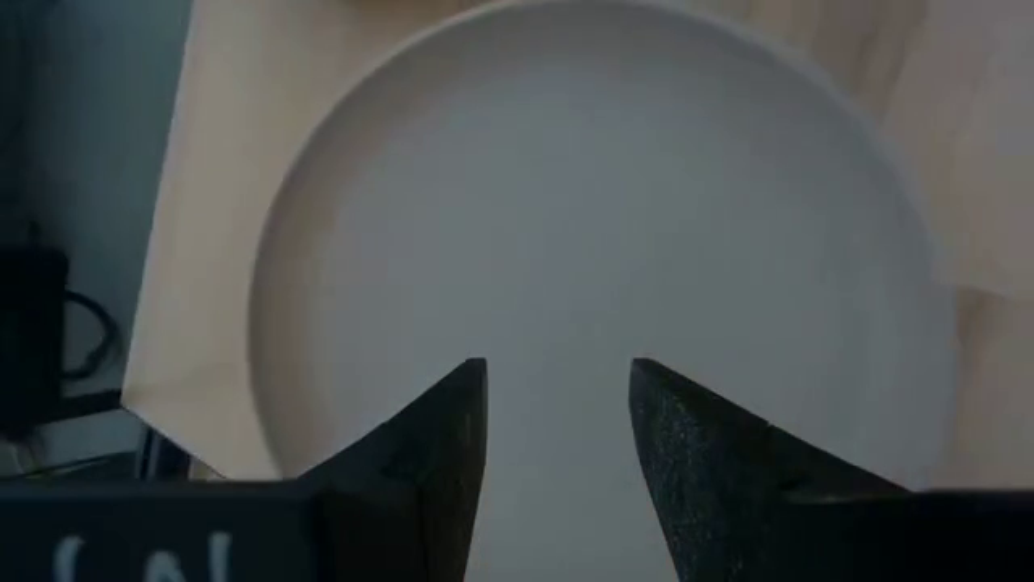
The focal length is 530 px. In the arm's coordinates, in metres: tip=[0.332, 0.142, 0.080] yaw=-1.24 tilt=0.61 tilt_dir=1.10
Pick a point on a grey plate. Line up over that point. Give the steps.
Grey plate: at (598, 210)
Spot straight below the gripper: (654, 366)
Offset right in the image ≈ -0.019 m
Offset up in the image ≈ 0.056 m
Image right, in the arm's axes = (cos(yaw), sin(yaw)) = (cos(-1.24), sin(-1.24)) = (0.325, -0.946)
Image up, in the arm's axes = (-sin(yaw), cos(yaw)) = (0.946, 0.325)
Move = offset right × image right + offset up × image up = -0.019 × (0.325, -0.946) + 0.056 × (0.946, 0.325) = (0.047, 0.036) m
Goal = tip + move = (0.332, 0.142) + (0.047, 0.036) = (0.379, 0.178) m
Distance to move = √(0.047² + 0.036²) = 0.059 m
Lined up before the move (within 0.02 m)? 0.059 ≥ 0.02, so no
